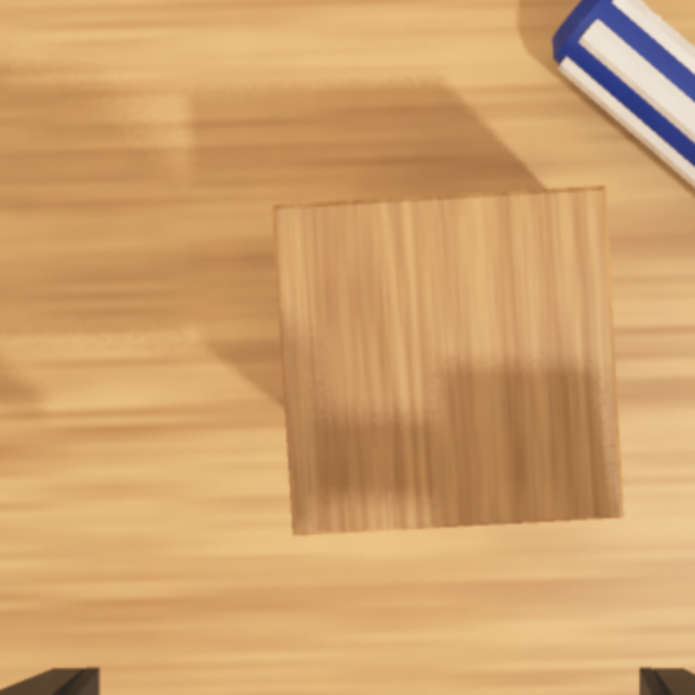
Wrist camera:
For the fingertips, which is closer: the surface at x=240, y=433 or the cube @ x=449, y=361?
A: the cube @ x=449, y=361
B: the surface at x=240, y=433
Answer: A: the cube @ x=449, y=361
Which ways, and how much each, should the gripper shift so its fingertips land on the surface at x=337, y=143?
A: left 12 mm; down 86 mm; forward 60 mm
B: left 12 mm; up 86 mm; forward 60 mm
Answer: B: left 12 mm; up 86 mm; forward 60 mm
